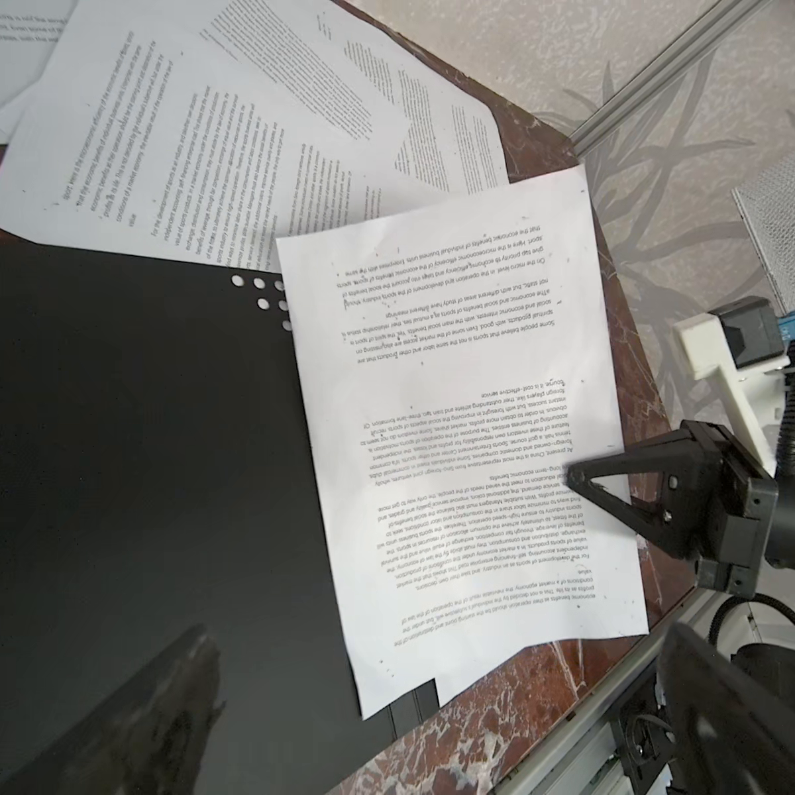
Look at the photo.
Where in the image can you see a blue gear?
No blue gear in this image
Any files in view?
Yes
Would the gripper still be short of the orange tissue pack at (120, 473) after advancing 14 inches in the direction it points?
No orange tissue pack in view
